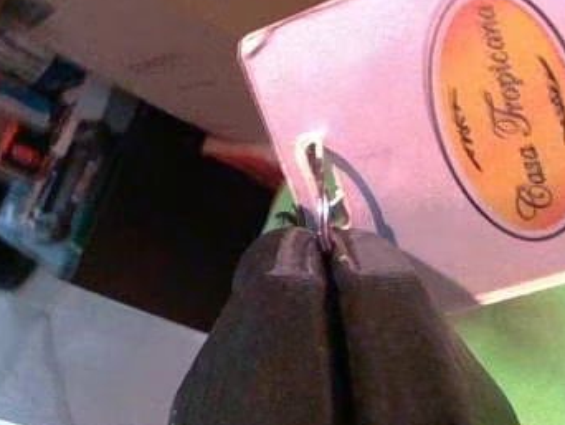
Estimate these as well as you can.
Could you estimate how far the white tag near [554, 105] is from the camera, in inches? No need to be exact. 4in.
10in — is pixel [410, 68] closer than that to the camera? Yes.
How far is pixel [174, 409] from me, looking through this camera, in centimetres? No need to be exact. 7cm.
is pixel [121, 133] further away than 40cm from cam Yes.
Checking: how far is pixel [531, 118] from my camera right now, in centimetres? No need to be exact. 11cm.
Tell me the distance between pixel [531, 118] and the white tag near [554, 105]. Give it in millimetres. 4mm.
